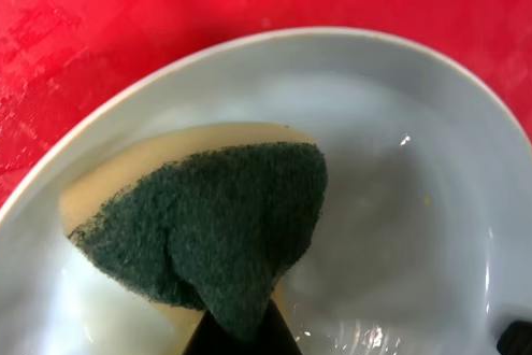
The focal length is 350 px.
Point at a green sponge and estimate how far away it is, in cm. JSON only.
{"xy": [197, 237], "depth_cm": 7.3}
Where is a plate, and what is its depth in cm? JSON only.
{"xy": [427, 268], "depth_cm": 12.6}
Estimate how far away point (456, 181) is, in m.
0.117
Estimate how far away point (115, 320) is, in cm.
9.7
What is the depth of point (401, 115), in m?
0.104
